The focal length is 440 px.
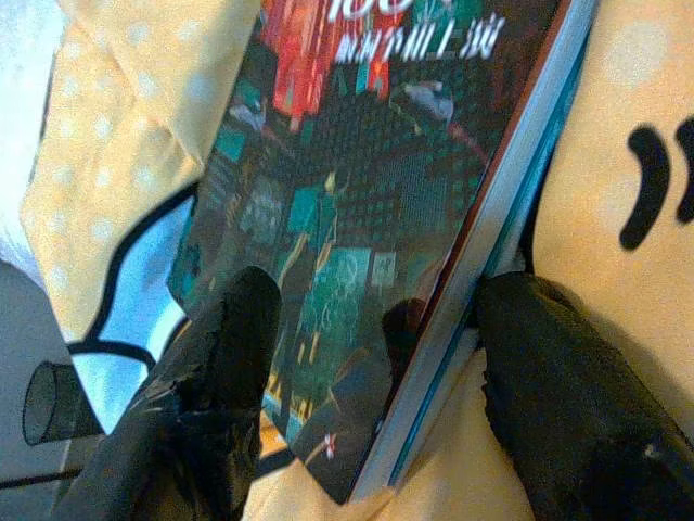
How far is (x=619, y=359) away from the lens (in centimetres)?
6.8

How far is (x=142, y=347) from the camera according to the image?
0.215m

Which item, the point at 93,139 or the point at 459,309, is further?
the point at 93,139

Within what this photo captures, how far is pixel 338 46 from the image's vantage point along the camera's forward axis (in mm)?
138

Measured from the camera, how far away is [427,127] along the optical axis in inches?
4.19

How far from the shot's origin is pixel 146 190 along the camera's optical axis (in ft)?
0.665

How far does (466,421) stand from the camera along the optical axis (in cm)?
10.2

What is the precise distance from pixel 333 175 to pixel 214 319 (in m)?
0.069

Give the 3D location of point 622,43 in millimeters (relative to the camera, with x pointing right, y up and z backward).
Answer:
(53, 39, -82)

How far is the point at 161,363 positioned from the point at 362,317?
2.21 inches

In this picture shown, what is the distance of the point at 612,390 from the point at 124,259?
0.676ft

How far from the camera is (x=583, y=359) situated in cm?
6.7

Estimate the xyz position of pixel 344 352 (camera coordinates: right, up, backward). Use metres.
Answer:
(0.000, -0.026, -0.118)

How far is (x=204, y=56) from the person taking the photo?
18.7cm

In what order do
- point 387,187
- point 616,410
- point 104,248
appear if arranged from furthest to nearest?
point 104,248 → point 387,187 → point 616,410

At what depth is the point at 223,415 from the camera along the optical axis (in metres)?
0.063

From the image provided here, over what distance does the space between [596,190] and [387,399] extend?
6.4 centimetres

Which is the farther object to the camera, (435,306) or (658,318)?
(435,306)

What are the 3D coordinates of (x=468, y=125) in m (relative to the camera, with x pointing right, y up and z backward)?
(0.028, 0.028, -0.098)

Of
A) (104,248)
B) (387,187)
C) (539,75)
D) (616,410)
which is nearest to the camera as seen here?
(616,410)

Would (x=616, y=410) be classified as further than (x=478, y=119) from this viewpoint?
No

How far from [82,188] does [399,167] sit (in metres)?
0.177

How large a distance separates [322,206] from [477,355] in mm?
62
